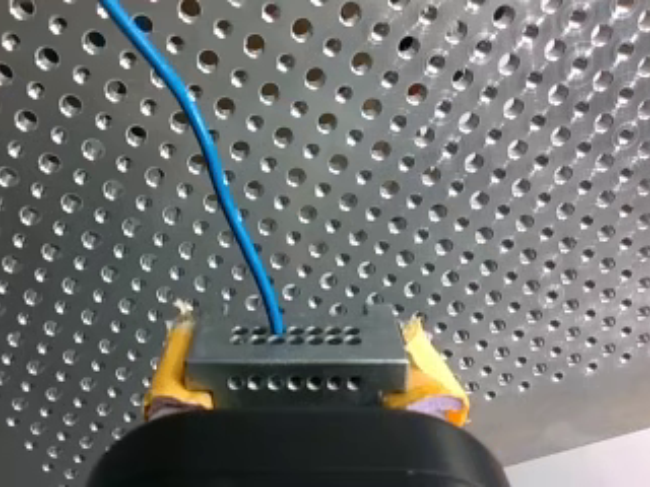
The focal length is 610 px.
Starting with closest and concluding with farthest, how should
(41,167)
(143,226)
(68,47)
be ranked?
(68,47) < (41,167) < (143,226)

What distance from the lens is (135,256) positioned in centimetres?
28.9

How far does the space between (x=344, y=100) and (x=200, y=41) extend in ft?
0.214

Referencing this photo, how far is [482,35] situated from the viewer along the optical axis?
261mm

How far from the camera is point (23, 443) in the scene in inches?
13.29

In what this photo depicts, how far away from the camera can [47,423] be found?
33.2 centimetres

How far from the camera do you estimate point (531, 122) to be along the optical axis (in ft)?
0.942

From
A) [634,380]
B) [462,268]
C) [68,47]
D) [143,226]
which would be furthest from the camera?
[634,380]

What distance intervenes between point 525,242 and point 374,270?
7.7 cm

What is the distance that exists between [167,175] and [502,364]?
216 millimetres

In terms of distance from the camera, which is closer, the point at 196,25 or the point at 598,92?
the point at 196,25

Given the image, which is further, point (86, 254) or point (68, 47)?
point (86, 254)

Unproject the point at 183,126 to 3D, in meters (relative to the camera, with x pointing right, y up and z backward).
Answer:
(-0.062, 0.051, -0.265)

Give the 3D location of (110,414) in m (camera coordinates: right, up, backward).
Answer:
(-0.120, -0.096, -0.335)

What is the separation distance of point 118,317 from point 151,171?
82mm

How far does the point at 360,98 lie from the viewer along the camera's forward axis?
266mm

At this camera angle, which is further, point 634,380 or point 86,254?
point 634,380

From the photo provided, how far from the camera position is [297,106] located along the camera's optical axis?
26.9 cm

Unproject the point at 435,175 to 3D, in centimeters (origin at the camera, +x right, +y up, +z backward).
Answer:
(5.2, 3.2, -29.2)

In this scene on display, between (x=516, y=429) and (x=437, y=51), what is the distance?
24.1 centimetres

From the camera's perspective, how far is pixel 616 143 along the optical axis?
0.295 m

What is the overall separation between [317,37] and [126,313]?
0.533 feet

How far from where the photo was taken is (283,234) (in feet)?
0.963
